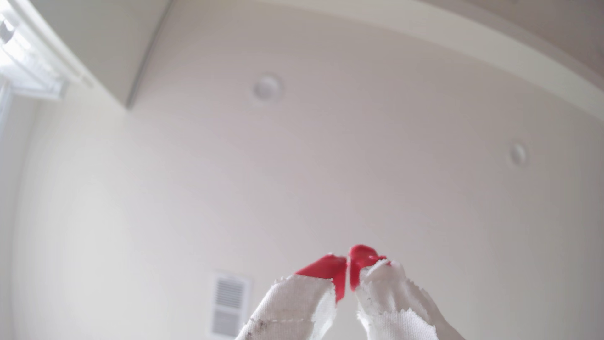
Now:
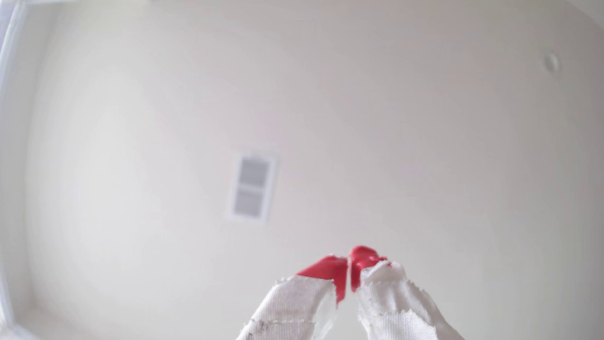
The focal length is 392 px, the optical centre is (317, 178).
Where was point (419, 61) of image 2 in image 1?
[387, 177]
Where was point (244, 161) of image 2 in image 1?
[224, 279]
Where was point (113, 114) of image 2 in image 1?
[99, 225]
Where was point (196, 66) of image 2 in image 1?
[176, 186]
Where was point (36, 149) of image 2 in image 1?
[26, 245]
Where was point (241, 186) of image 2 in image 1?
[222, 302]
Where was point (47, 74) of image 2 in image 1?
[35, 174]
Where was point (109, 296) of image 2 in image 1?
out of view
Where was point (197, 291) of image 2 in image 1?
out of view
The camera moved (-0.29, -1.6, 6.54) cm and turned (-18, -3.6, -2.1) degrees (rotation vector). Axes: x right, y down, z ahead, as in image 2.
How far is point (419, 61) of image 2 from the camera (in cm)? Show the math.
In image 1: (387, 177)
Lens distortion: too large to triangulate
Depth ~ 112.7 cm
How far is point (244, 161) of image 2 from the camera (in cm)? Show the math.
In image 1: (224, 279)
Lens distortion: too large to triangulate
Depth ~ 114.5 cm
